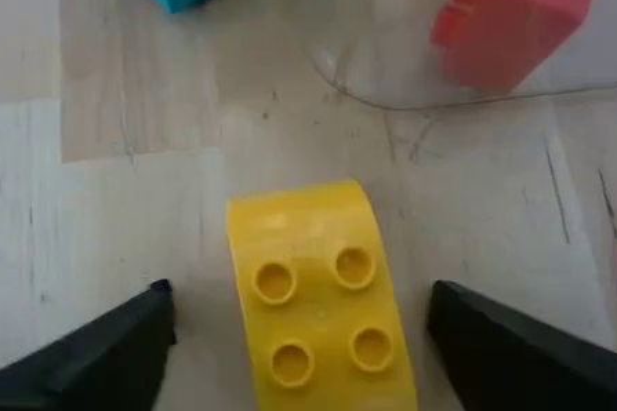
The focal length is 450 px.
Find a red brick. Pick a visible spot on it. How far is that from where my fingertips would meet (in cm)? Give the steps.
Where the fingertips would meet: pixel (306, 300), depth ≈ 11.0 cm
Red brick: pixel (512, 18), depth ≈ 9.3 cm
Forward = object depth − fingertip depth = 9.3 − 11.0 = -1.7 cm
Right of the fingertips ≈ 4.2 cm
Down from the fingertips ≈ -6.2 cm
Distance = √(forward² + right² + down²) = √((-1.7)² + 4.2² + (-6.2)²) = 7.7 cm
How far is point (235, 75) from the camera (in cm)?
12.1
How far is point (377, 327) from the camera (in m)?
0.086
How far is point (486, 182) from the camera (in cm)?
11.3
